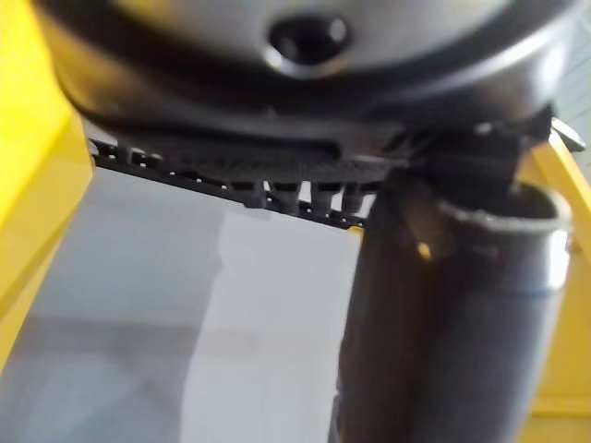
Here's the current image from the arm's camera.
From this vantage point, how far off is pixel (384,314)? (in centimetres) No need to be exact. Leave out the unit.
6
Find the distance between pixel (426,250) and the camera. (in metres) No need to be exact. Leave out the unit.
0.05
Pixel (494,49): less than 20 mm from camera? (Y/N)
N
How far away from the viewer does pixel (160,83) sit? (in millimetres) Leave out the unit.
43
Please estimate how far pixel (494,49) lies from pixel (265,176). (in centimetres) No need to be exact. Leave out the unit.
5
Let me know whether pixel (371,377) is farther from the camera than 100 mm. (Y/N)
N
